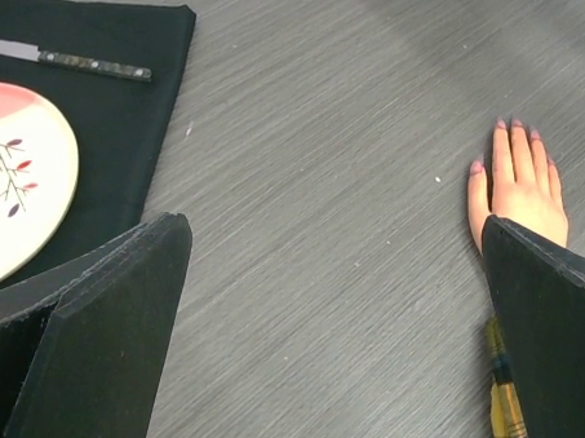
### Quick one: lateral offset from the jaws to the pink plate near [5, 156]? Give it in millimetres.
Around 292 mm to the left.

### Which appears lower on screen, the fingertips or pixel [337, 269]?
Pixel [337, 269] is lower in the photo.

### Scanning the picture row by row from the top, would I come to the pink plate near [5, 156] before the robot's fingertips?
Yes.

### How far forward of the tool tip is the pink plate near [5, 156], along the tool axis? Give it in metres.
Something like 0.204 m.

